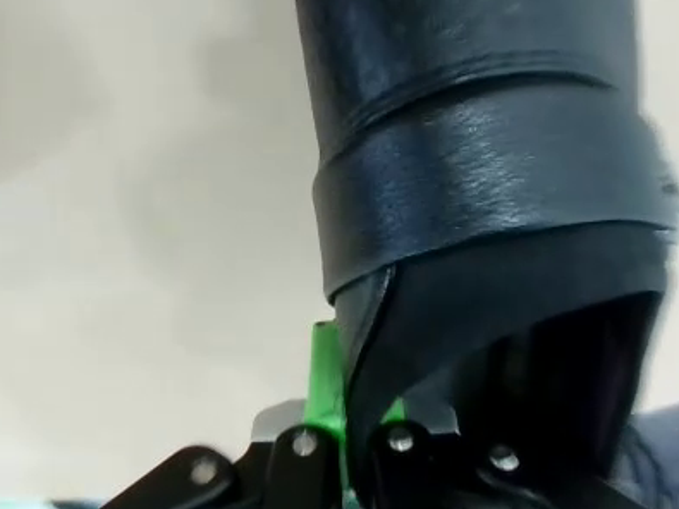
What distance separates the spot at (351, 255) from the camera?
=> The estimated depth of the spot at (351, 255) from the camera is 107 millimetres.
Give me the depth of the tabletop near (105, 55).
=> Judging by eye, the tabletop near (105, 55) is 254 millimetres from the camera.
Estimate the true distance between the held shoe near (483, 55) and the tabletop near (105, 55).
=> Going straight from the held shoe near (483, 55) to the tabletop near (105, 55) covers 210 millimetres.
